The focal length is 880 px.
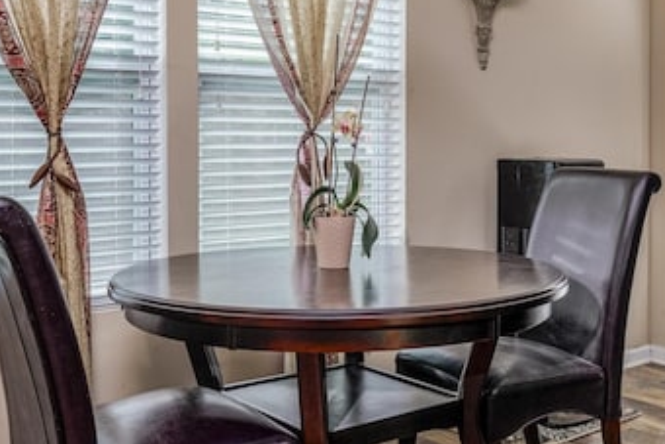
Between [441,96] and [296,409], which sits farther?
[441,96]

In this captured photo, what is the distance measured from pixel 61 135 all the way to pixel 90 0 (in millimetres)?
412

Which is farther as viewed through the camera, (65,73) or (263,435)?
(65,73)

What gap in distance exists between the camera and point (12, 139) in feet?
8.45

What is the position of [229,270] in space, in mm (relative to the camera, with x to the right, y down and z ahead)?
(-270, 127, 2334)

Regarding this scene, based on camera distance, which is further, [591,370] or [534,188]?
[534,188]

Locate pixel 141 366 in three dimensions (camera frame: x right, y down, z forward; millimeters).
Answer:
(-609, 460, 2850)

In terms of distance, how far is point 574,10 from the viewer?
408 cm

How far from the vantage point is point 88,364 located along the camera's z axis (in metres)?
2.67

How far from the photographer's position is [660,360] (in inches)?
176

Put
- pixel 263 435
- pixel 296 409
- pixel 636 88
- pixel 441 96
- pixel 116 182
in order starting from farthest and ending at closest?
pixel 636 88 > pixel 441 96 > pixel 116 182 > pixel 296 409 > pixel 263 435

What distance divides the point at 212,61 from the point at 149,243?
25.3 inches

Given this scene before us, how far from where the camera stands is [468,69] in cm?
368

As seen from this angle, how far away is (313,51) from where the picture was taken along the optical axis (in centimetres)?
305

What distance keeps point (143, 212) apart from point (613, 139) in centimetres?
247

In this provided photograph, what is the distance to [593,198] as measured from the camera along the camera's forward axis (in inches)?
107

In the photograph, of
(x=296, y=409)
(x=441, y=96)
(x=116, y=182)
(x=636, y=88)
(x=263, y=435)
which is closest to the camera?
(x=263, y=435)

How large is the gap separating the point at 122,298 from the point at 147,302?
0.12 metres

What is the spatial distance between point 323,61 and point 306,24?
0.47ft

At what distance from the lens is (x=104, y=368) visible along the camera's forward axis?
2.78 m

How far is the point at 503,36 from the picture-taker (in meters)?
3.81

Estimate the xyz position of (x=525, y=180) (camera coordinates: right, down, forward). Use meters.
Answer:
(0.80, -0.17, 3.65)

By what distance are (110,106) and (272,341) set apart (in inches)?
48.8
